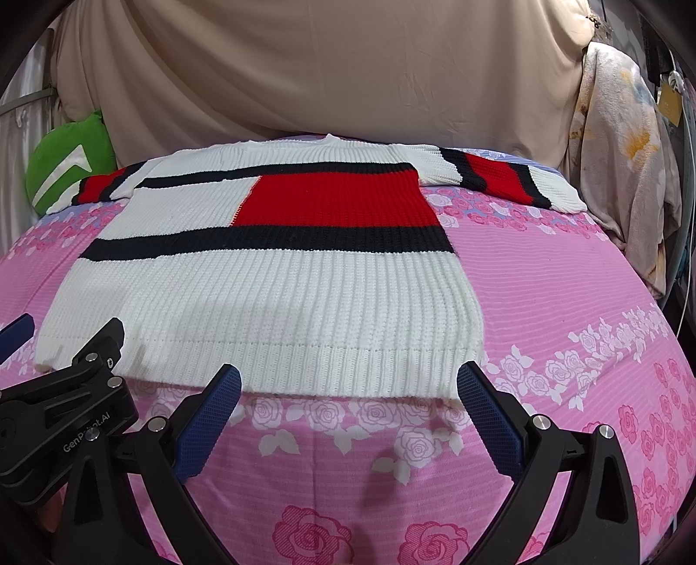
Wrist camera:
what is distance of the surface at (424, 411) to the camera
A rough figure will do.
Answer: 15 cm
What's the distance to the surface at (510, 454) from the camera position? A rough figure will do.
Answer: 6 cm
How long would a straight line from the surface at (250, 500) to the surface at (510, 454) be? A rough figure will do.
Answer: 13 cm
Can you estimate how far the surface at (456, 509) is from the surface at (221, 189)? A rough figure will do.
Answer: 41 cm
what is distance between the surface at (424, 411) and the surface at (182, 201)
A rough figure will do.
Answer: 36 cm
